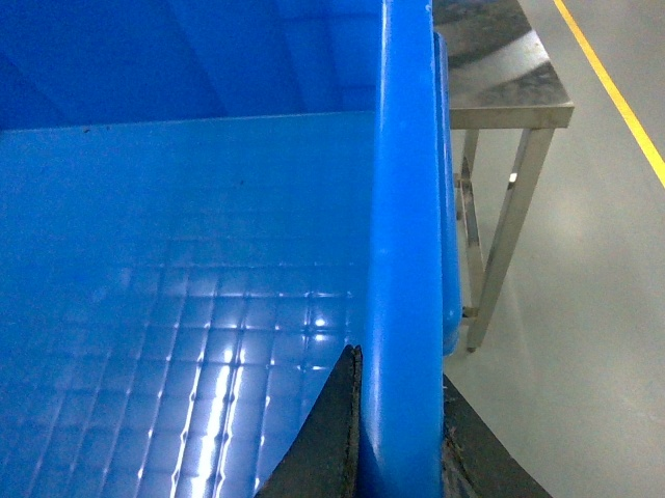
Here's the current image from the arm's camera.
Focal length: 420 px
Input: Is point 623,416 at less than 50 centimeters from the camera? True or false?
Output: false
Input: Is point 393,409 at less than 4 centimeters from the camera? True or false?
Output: false
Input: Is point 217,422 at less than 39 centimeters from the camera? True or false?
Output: true
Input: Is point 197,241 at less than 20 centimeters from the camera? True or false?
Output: false
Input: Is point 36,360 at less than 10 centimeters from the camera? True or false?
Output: false
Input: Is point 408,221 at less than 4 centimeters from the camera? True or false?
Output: false
